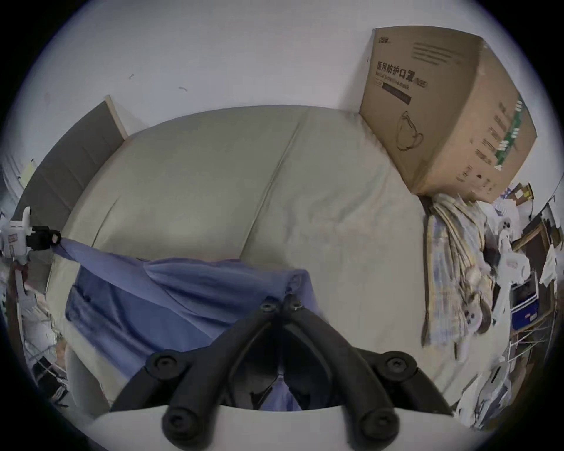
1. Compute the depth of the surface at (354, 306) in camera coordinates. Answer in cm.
23 centimetres
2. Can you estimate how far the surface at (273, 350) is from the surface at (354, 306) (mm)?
206 millimetres
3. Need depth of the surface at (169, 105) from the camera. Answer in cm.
64 centimetres
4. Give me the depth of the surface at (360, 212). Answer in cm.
33 centimetres
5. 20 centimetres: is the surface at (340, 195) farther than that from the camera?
Yep
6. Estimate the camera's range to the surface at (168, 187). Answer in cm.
38 centimetres
